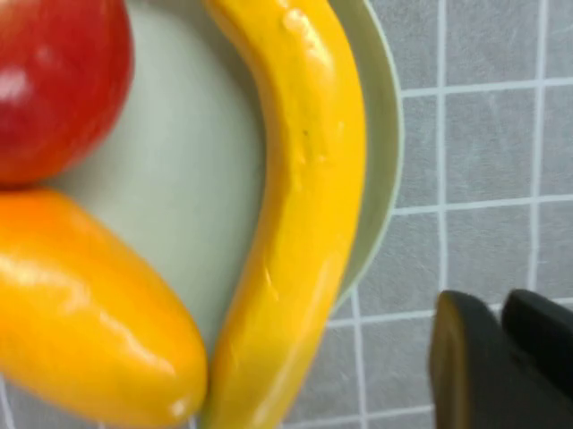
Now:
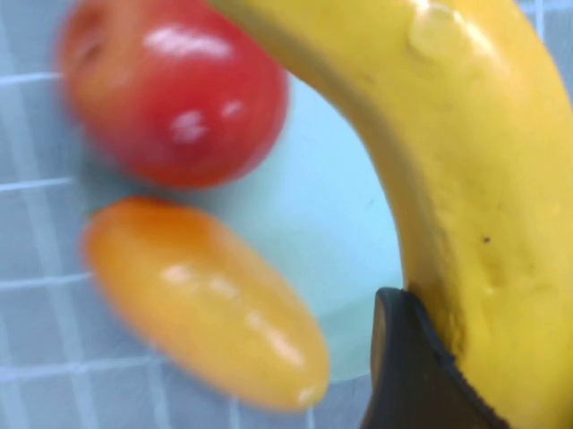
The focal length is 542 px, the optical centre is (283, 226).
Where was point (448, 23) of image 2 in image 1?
moved
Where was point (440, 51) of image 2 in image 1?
moved
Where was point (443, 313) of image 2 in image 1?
moved
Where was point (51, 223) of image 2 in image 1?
out of view
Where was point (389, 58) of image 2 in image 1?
moved
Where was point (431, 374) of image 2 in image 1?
on the gripper
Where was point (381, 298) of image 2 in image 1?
on the gripper
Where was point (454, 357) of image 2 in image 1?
on the gripper
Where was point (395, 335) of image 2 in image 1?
on the gripper
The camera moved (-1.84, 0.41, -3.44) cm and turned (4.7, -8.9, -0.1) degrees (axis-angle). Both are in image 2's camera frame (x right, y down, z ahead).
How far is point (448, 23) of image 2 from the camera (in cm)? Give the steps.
In image 1: it moved, so can't triangulate
Depth: about 7.3 cm
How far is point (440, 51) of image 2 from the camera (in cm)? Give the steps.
In image 1: it moved, so can't triangulate
Depth: about 7.4 cm
